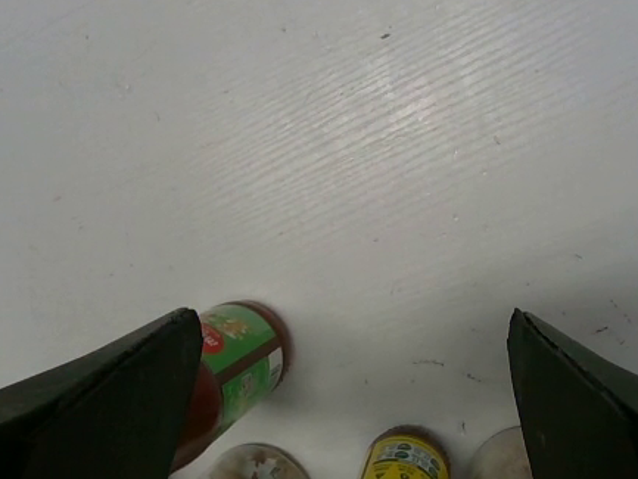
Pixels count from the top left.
**depth check: point x=467, y=397 vs point x=77, y=221, which is farther**
Probably point x=77, y=221.

**So how far away from us is point x=379, y=102 in this picture in m?**
Approximately 0.283 m.

**How far is point x=361, y=320 located from point x=16, y=400 in m?**
I'd say 0.215 m.

**I'm trying to tell which is farther from the camera, point x=568, y=454 or point x=227, y=450.**
point x=227, y=450

**What's the straight distance from point x=227, y=450 over to point x=379, y=102 in m?**
Close to 0.205 m.

